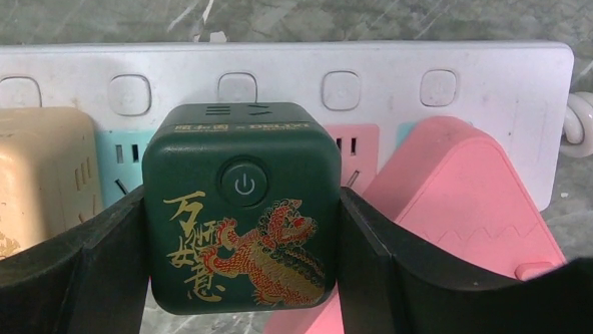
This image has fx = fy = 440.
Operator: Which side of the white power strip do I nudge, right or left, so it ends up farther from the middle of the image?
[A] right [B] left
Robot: B
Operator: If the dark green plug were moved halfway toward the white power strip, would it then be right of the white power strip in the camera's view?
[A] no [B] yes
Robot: A
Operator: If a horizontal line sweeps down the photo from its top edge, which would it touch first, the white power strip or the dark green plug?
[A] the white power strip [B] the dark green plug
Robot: A
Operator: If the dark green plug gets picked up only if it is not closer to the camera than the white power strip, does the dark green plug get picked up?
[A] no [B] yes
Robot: A
